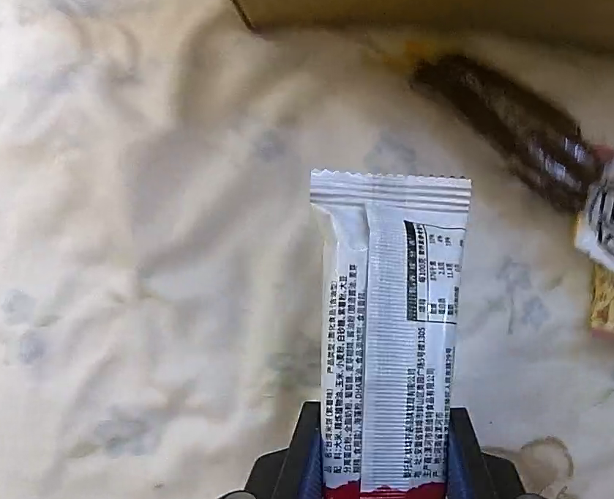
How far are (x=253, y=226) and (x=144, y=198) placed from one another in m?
0.048

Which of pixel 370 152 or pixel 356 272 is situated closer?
pixel 356 272

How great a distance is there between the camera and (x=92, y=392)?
0.162 meters

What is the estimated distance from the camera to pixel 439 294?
98 millimetres

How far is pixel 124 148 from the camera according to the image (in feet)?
0.585

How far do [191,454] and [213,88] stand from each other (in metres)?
0.150

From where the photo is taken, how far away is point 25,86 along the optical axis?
196 millimetres

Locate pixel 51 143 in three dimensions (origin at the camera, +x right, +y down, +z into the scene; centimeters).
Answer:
(-12.1, -5.2, 18.3)

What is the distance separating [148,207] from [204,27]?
0.090 m

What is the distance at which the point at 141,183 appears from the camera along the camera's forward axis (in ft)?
0.581

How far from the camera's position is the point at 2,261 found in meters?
0.176

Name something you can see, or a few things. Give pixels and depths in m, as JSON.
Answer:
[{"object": "white-and-red snack wrapper", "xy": [391, 305], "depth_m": 0.099}]

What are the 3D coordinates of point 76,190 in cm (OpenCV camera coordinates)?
(-10.1, -2.8, 17.7)

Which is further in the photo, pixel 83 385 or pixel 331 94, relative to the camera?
pixel 331 94

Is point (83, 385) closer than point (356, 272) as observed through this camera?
No

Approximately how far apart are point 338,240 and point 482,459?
59mm

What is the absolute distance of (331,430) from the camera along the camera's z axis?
0.318 feet

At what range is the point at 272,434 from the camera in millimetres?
155
